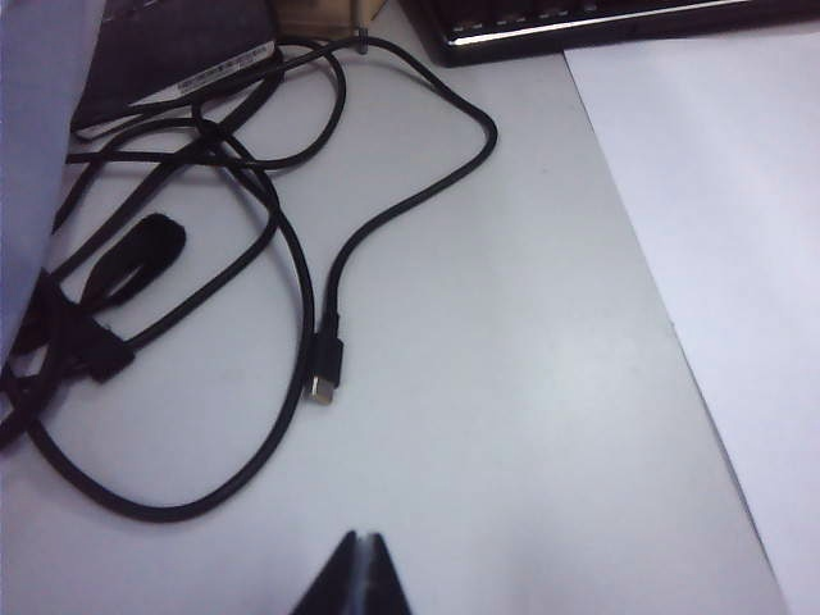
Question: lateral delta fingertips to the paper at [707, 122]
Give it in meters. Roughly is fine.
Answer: 0.14 meters right

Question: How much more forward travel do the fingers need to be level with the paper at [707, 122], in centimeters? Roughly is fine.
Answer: ~22 centimeters

